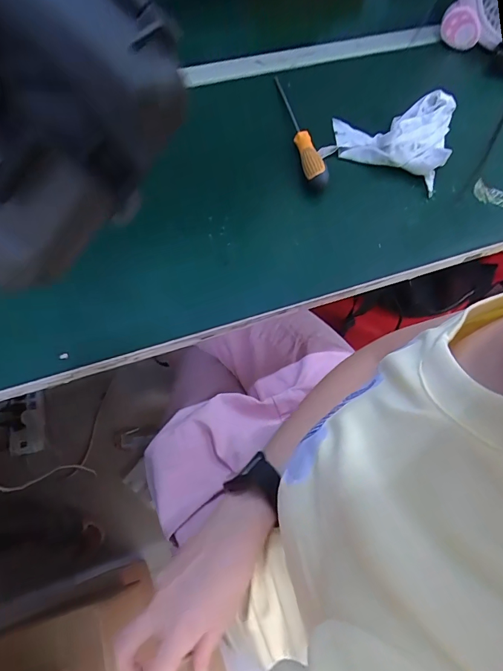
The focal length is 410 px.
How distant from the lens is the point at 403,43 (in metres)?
0.657

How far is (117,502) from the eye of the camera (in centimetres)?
101.3

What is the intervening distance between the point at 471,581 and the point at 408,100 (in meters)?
0.739

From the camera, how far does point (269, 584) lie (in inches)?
13.12

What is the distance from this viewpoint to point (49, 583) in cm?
89.2

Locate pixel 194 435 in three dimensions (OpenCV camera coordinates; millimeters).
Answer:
(-67, 118, 479)

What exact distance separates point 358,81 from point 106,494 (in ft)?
3.355

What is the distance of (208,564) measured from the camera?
0.331 metres

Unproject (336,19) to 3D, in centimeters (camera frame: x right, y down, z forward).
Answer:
(20.5, -76.4, 97.9)

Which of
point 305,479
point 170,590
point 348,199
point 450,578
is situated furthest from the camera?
point 348,199

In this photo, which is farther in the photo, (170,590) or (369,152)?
(369,152)

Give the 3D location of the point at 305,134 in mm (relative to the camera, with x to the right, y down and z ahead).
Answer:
(71, -266, 536)

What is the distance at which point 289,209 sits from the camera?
0.514 meters

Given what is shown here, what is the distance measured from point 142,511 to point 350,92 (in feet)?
3.322

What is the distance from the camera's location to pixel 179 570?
32.6cm

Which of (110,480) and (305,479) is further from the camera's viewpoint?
(110,480)

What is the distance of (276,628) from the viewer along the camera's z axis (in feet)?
1.044

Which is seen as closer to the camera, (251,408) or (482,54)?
(251,408)

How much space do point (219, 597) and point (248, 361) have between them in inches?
11.47

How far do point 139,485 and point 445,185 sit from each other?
0.915m

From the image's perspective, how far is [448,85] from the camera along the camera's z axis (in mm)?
647

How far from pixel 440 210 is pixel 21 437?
1.043m

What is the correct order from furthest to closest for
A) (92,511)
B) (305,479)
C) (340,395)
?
(92,511), (340,395), (305,479)
